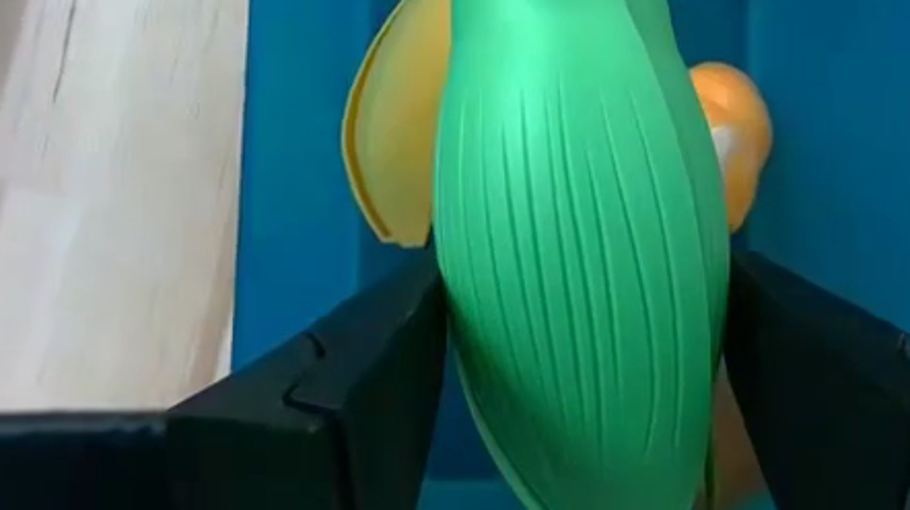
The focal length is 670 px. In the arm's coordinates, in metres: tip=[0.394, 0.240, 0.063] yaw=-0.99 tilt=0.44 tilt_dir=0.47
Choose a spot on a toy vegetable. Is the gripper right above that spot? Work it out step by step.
Toy vegetable: pixel (581, 233)
Where the gripper would land: (594, 282)
Gap right in the picture ≈ -0.005 m
Gap up in the picture ≈ 0.008 m
Picture right, in the arm's axes = (cos(yaw), sin(yaw)) = (cos(-0.99), sin(-0.99)) = (0.549, -0.836)
Picture up, in the arm's axes = (-sin(yaw), cos(yaw)) = (0.836, 0.549)
Move = gap right × picture right + gap up × picture up = -0.005 × (0.549, -0.836) + 0.008 × (0.836, 0.549) = (0.004, 0.009) m
Target = tip + move = (0.394, 0.240) + (0.004, 0.009) = (0.398, 0.249) m
Length of the move = √(0.004² + 0.009²) = 0.010 m
Lined up (within 0.02 m)? 0.010 < 0.02, so yes
